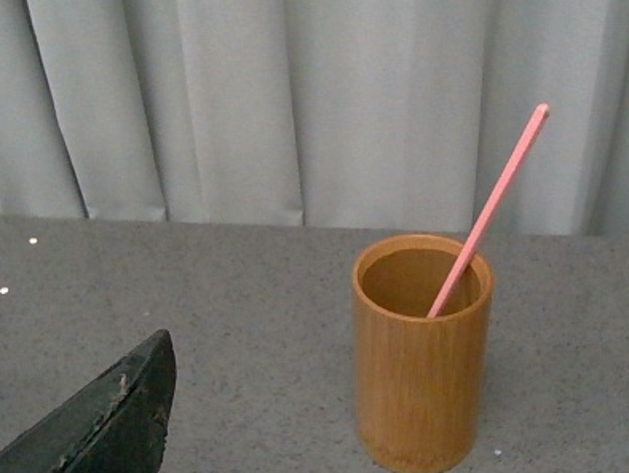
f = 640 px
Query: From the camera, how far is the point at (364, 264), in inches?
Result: roughly 14.8 in
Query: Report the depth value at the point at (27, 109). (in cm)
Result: roughly 60.9 cm
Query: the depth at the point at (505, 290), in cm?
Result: roughly 54.6 cm
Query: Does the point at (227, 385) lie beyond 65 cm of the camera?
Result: nope
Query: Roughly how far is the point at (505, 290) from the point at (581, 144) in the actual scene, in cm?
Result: roughly 15.4 cm
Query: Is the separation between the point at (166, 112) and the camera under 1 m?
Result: yep
